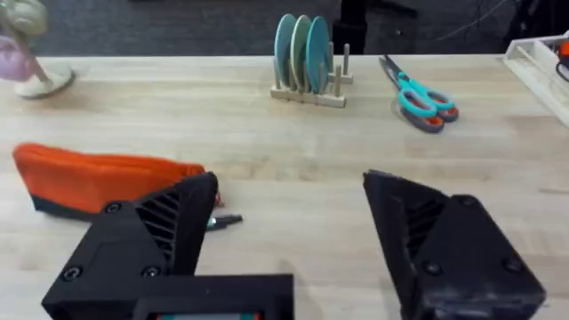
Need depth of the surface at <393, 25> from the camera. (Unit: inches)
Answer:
98.3 in
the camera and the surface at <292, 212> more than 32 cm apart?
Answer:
yes
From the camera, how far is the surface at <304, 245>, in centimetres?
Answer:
37.5 cm
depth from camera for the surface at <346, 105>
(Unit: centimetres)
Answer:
53.7 cm
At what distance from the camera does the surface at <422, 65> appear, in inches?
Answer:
23.8 in
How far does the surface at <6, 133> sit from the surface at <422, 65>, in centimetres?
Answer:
72.8 cm
